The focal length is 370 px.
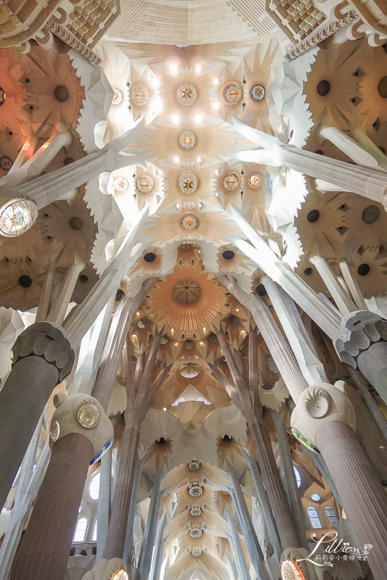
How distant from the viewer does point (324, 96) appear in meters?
8.36

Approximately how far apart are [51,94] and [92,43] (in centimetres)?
130

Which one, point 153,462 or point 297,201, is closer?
point 297,201

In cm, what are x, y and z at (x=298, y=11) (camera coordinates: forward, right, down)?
(719, 201, -534)

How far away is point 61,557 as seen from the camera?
5.54 metres

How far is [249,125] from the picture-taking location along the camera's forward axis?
1185 cm

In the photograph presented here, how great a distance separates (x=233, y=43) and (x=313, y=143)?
16.5 feet

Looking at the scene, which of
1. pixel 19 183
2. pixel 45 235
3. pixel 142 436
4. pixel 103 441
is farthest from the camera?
pixel 142 436

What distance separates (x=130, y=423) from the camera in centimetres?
1300

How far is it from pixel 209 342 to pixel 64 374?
12.4 meters

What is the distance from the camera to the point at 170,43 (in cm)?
951

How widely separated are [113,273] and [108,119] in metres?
5.15

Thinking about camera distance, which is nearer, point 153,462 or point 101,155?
point 101,155

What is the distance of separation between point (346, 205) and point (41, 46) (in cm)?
759

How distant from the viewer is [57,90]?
25.3ft

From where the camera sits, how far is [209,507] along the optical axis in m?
20.1

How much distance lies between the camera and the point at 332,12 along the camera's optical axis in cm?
643

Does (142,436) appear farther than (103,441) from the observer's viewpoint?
Yes

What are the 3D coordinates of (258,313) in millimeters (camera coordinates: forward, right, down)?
(12578, 2194, 792)

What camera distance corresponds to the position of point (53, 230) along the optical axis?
8930 mm

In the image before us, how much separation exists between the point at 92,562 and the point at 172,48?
18719mm

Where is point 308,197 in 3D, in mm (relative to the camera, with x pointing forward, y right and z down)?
(9477, 2902, -2342)

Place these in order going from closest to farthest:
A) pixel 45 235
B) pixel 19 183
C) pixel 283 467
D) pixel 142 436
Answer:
pixel 19 183
pixel 45 235
pixel 283 467
pixel 142 436
